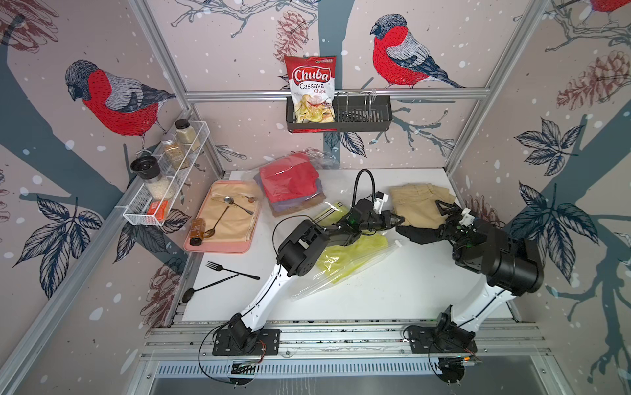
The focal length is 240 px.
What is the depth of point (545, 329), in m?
0.768
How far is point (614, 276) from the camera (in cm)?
57.0
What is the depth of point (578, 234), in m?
0.642
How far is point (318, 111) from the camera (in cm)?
87.6
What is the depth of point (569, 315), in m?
0.674
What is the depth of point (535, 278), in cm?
48.6
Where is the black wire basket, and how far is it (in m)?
(355, 111), 1.094 m
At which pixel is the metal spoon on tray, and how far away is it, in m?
(230, 201), 1.096 m
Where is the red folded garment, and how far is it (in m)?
(292, 176), 1.076 m
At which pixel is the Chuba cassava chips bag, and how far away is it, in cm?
(312, 88), 83.8 cm
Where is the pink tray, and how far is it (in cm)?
(226, 222), 103.2 cm
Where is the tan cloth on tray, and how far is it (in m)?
(231, 209), 1.078 m
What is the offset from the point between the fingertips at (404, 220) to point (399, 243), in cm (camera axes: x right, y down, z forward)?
-2.1, 8.9, -0.9
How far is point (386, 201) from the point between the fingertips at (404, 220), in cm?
9.5
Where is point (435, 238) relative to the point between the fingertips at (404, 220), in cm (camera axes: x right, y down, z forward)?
12.8, 7.3, 1.5
